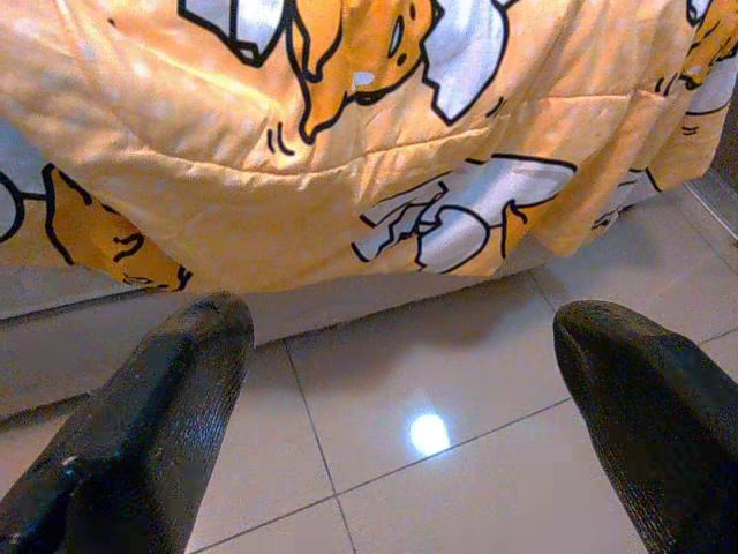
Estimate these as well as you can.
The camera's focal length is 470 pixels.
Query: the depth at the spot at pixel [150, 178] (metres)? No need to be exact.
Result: about 0.32 metres
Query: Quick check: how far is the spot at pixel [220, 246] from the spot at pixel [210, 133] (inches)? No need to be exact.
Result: about 4 inches
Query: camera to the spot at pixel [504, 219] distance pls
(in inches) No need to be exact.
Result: about 22 inches
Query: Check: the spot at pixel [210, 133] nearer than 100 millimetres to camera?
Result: nope
